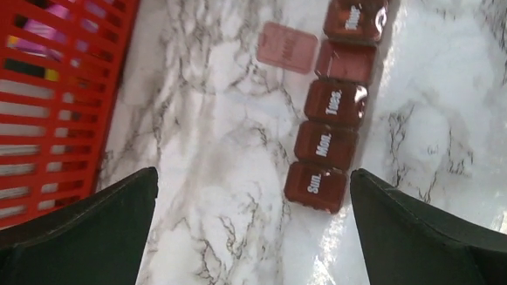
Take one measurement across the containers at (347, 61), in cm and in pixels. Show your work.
True span ≈ 3.8 cm
Edges: (318, 54), (373, 68)
Span in pixels = sqrt((373 - 318)^2 + (68 - 54)^2) = 57 px
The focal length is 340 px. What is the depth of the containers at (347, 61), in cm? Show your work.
Distance = focal length * true span / span in pixels = 340 * 3.8 / 57 = 22.7 cm
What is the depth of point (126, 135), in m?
0.323
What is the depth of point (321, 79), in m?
0.233
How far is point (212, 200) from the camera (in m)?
0.282
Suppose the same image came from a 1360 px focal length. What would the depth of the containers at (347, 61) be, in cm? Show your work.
Distance = focal length * true span / span in pixels = 1360 * 3.8 / 57 = 90.7 cm
